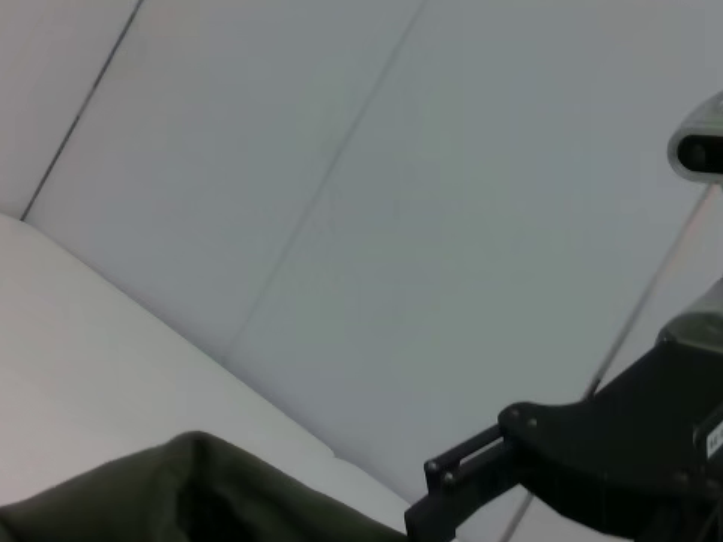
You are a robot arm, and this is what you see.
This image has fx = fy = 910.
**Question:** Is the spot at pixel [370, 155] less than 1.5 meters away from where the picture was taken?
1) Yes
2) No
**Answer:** 1)

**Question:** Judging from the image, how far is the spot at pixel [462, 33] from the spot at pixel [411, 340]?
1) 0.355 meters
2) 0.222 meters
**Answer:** 1)

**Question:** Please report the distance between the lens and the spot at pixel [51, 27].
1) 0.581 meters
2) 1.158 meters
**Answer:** 2)

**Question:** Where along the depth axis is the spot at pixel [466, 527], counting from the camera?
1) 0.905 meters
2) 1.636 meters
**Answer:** 1)

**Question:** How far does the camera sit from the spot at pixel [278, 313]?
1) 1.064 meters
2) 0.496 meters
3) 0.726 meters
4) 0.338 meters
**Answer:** 1)

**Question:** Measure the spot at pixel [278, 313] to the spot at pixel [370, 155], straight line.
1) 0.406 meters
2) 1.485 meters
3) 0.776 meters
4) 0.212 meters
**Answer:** 4)

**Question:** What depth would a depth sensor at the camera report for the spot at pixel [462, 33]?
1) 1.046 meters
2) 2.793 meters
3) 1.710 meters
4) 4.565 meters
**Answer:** 1)

